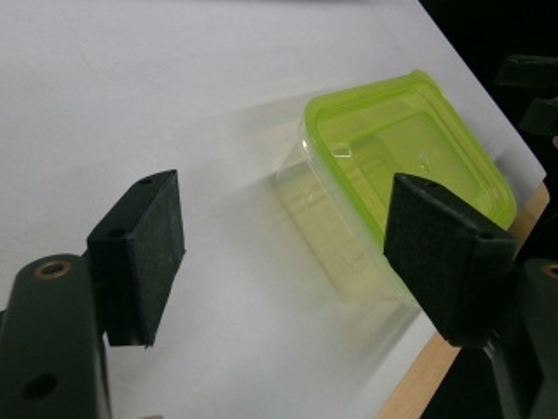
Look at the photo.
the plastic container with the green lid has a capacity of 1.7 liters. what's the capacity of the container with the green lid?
1.7 liters

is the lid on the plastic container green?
yes, it's lime green

Taking 25 centimetres as the threshold, is the spot at pixel <21, 229> beyond it from the camera? Format: JSON
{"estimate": false}

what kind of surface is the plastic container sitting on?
a white tabletop with a wooden-looking edge

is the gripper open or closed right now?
it's open

